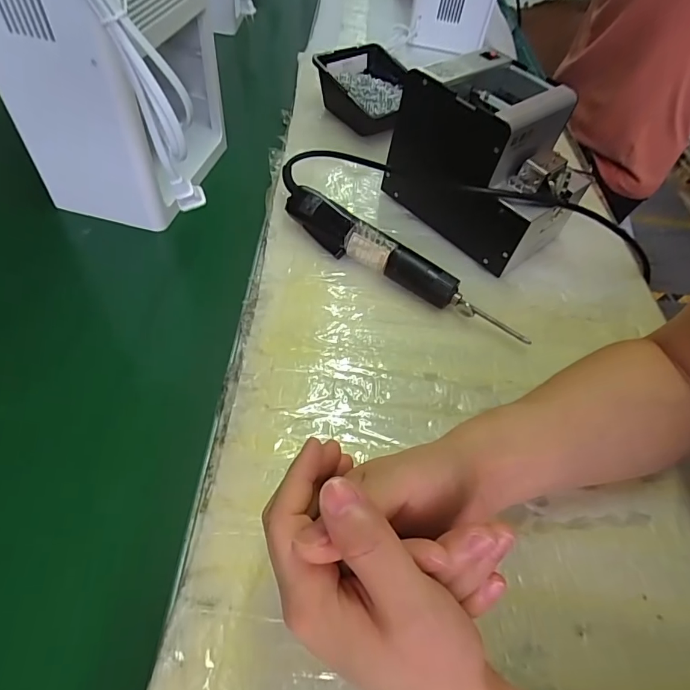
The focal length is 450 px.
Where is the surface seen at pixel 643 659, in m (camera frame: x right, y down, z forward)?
(0.190, 0.200, 0.287)

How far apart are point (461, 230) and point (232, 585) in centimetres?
39.3

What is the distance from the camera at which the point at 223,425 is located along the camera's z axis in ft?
1.170

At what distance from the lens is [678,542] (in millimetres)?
336

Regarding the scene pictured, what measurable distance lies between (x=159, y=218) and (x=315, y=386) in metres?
0.269

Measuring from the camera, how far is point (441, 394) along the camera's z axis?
387 mm

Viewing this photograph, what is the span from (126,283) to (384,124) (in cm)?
40.3

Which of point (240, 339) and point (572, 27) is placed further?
point (572, 27)

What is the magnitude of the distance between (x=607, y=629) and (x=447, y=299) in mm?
276

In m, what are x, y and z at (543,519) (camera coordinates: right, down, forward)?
(0.147, 0.129, 0.334)

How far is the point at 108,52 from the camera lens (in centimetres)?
35.3

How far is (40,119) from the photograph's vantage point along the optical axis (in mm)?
424

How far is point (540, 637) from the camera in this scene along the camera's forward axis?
288 mm

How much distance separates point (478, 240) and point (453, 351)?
13.4cm

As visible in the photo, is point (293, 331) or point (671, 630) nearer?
point (671, 630)

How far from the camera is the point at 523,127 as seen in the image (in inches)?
16.12

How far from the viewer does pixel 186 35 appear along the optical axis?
48.9cm

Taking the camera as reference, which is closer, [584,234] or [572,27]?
[584,234]

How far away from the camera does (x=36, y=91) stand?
0.403m

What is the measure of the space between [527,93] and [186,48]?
38.8 cm

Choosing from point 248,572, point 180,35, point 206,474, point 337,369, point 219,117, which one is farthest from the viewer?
point 219,117

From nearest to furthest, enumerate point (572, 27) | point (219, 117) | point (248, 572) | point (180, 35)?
1. point (248, 572)
2. point (180, 35)
3. point (219, 117)
4. point (572, 27)

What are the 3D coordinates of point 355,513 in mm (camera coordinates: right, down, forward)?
(4, 69, 184)
